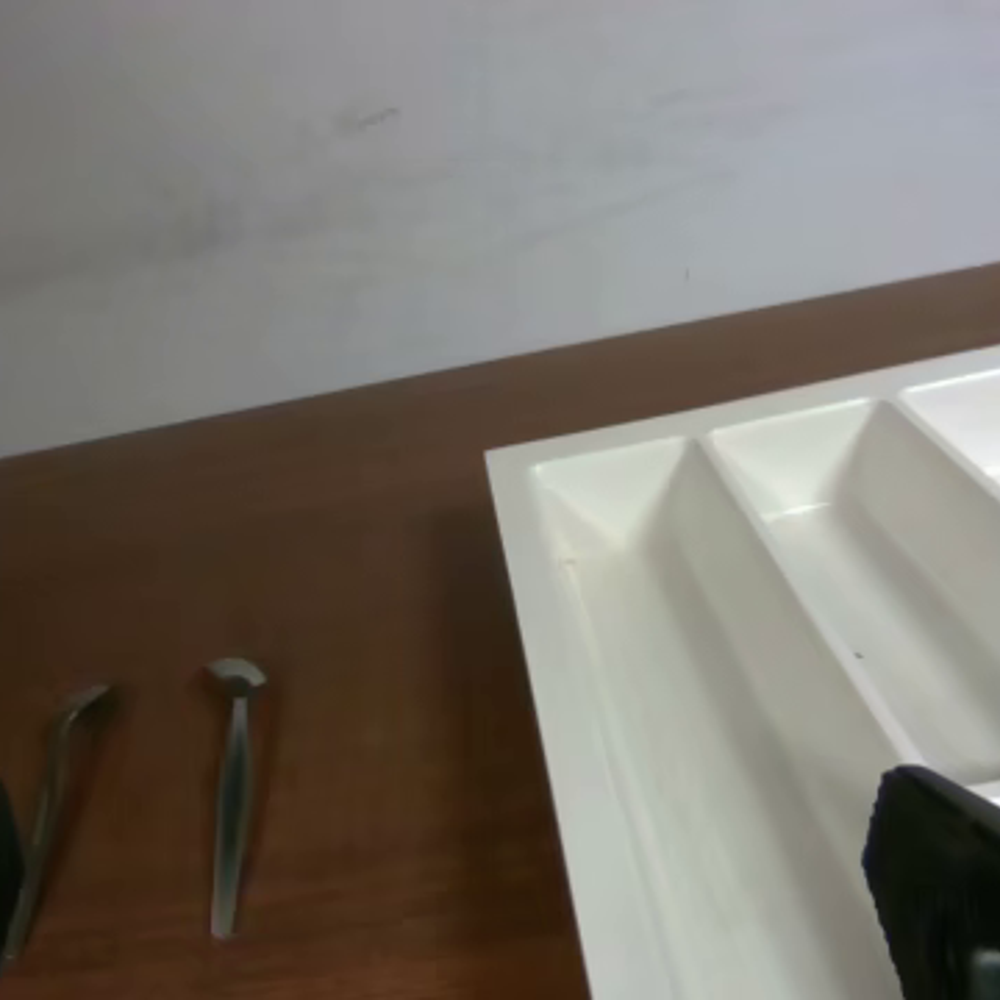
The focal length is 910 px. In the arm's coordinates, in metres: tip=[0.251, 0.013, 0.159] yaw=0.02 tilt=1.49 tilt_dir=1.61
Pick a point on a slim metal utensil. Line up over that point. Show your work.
Slim metal utensil: at (234, 670)
Spot straight below the gripper: below the image
Offset right in the image ≈ -0.129 m
Offset up in the image ≈ 0.233 m
Image right, in the arm's axes = (cos(yaw), sin(yaw)) = (cos(0.02), sin(0.02)) = (1.000, 0.020)
Image up, in the arm's axes = (-sin(yaw), cos(yaw)) = (-0.020, 1.000)
Move = offset right · image right + offset up · image up = -0.129 · (1.000, 0.020) + 0.233 · (-0.020, 1.000) = (-0.134, 0.230) m
Target = tip + move = (0.251, 0.013) + (-0.134, 0.230) = (0.117, 0.243) m
Distance to move = √((-0.134)² + 0.230²) = 0.266 m
Lined up already (within 0.02 m)? 0.266 ≥ 0.02, so no
